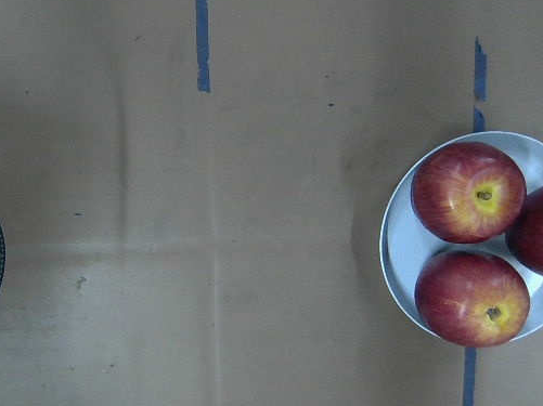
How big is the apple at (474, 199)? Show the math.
True size: about 7.8 cm
Edge pixels: (430, 154), (504, 229)
Apparent size = sqrt((504 - 430)^2 + (229 - 154)^2) = 105 px
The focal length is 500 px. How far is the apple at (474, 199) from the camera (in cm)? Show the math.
Depth = focal length * true size / apparent size = 500 * 7.8 / 105 = 37.1 cm
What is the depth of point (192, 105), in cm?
43.0
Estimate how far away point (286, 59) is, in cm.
42.5
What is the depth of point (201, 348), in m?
0.458
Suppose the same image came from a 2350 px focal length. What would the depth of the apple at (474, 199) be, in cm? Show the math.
Depth = focal length * true size / apparent size = 2350 * 7.8 / 105 = 174.6 cm
